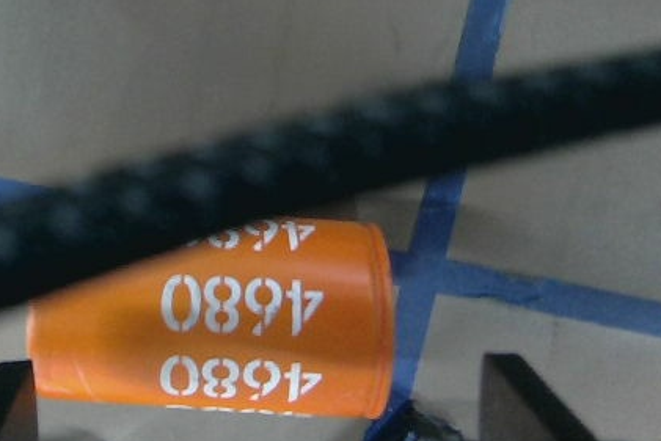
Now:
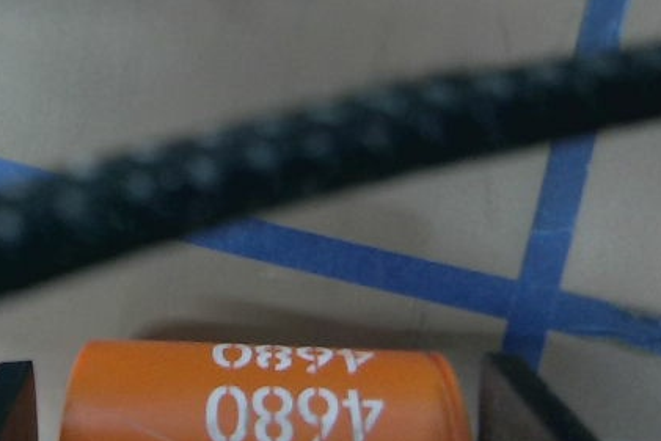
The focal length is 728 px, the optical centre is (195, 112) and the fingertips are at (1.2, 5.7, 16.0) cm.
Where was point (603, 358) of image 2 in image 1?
[485, 316]
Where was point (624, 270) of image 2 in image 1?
[503, 239]
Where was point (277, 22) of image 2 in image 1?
[184, 30]
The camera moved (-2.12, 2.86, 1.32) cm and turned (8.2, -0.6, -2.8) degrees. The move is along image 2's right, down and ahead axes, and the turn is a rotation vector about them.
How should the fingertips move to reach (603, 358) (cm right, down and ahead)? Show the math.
Same point in image 1: (485, 316)
Lens distortion: small
Without the rotation = (485, 316) rotated by (-8.2, 0.6, 2.8) degrees = (496, 450)
Parallax in x = 496 - 603 = -107 px
Pixels from centre = 496 - 195 = 301 px
Depth = (focal length * move right - pixels from centre * move ahead) / parallax = (728 * (-2.12) - 301 * 1.32) / (-107) = (-1543.36 - 397.32) / (-107) = -1940.68 / (-107) = 18.1 cm
Right of the camera = (x - centre x) * depth / focal length = (603 - 195) * 18.1 / 728 = 10.1 cm
Down from the camera = (y - centre y) * depth / focal length = (358 - 112) * 18.1 / 728 = 6.1 cm
Offset = (right, down, depth) - fingertips = (10.1, 6.1, 18.1) - (1.2, 5.7, 16.0) = (8.9, 0.4, 2.1) cm
Would the fingertips close on that exact spot? no
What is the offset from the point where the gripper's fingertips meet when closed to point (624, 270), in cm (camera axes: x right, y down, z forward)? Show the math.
Same point in image 1: (503, 239)
Lens distortion: small
Without the rotation = (503, 239) rotated by (-8.2, 0.6, 2.8) degrees = (514, 367)
Parallax in x = 514 - 624 = -110 px
Pixels from centre = 514 - 195 = 319 px
Depth = (focal length * move right - pixels from centre * move ahead) / parallax = (728 * (-2.12) - 319 * 1.32) / (-110) = (-1543.36 - 421.08) / (-110) = -1964.44 / (-110) = 17.9 cm
Right of the camera = (x - centre x) * depth / focal length = (624 - 195) * 17.9 / 728 = 10.5 cm
Down from the camera = (y - centre y) * depth / focal length = (270 - 112) * 17.9 / 728 = 3.9 cm
Offset = (right, down, depth) - fingertips = (10.5, 3.9, 17.9) - (1.2, 5.7, 16.0) = (9.3, -1.8, 1.9) cm
Would the fingertips close on that exact spot? no
